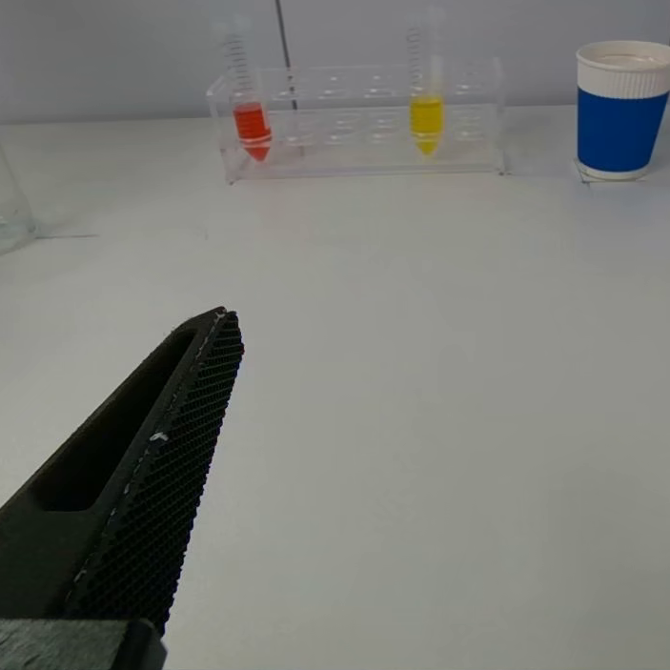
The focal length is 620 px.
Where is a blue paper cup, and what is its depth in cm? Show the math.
Position in the image: (627, 69)
Edge pixels: (629, 41), (629, 178)
Span in the image = 178 - 41 = 137 px
Actual span: about 10.7 cm
Depth = focal length * actual span / span in the image = 620 * 10.7 / 137 = 48.4 cm
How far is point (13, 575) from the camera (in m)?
0.067
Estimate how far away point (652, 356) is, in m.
0.328
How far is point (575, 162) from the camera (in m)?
0.530
